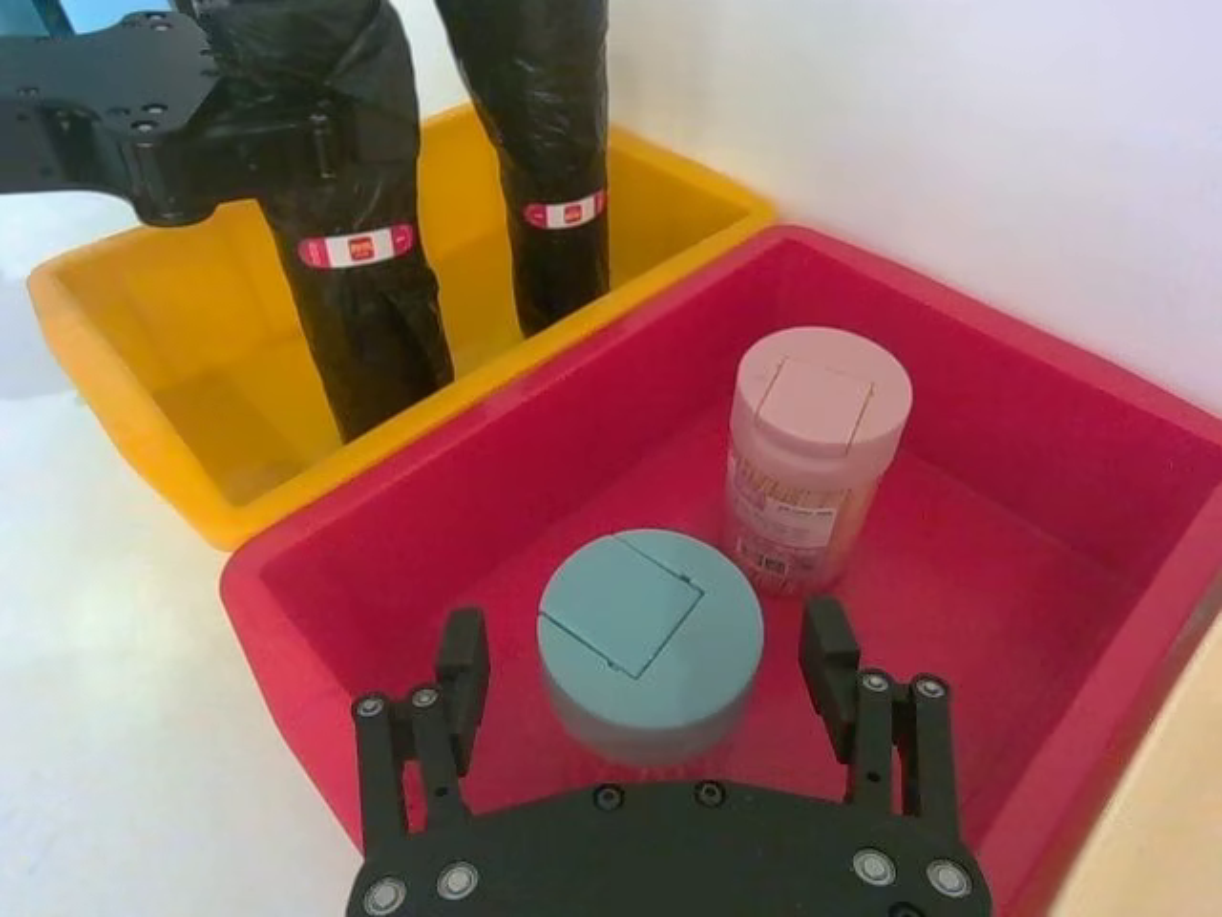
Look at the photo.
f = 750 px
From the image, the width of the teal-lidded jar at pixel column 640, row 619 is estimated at 0.047 m.
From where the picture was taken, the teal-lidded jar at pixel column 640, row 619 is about 0.160 m away.
